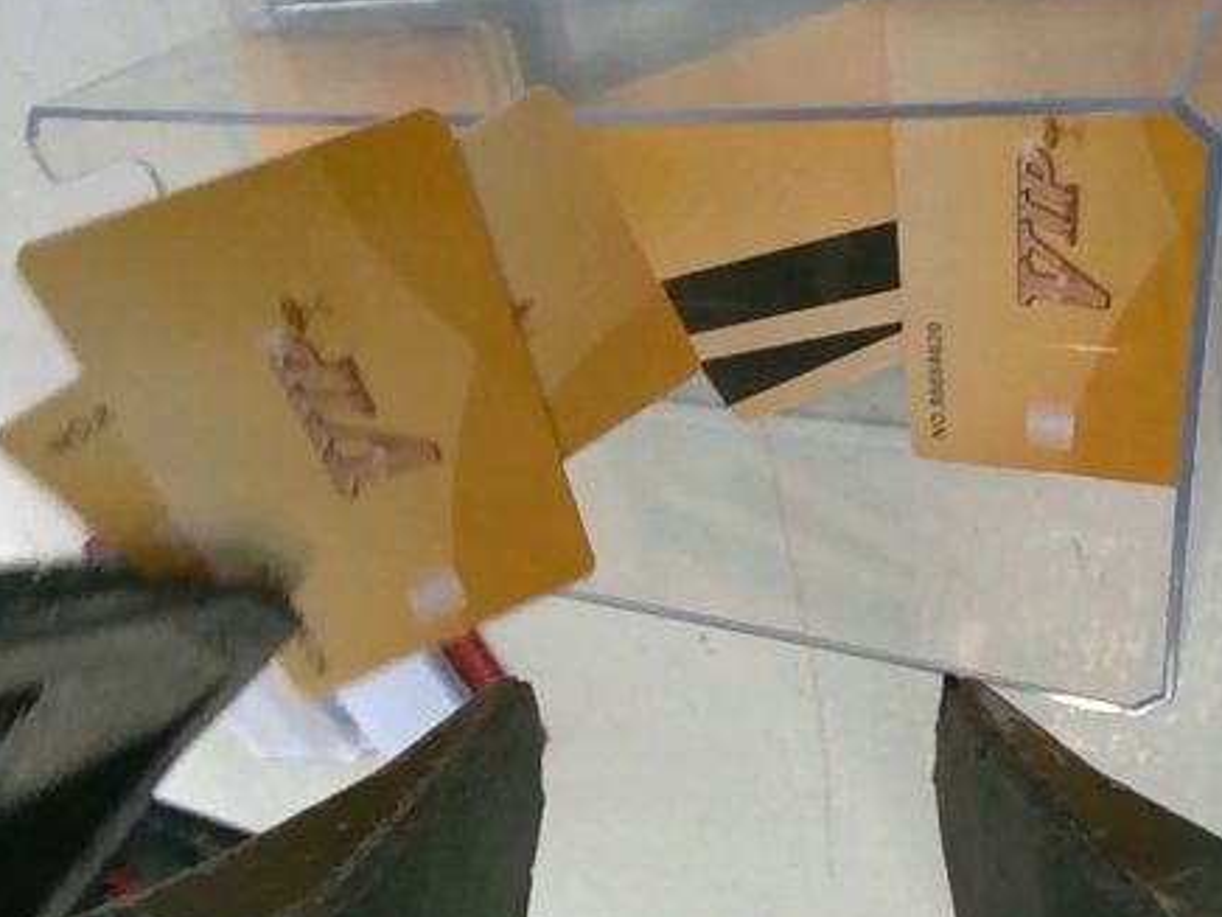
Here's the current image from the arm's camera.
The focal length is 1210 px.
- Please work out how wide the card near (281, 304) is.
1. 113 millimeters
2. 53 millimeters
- 2
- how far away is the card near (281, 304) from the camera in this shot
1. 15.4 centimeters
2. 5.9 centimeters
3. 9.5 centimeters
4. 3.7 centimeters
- 1
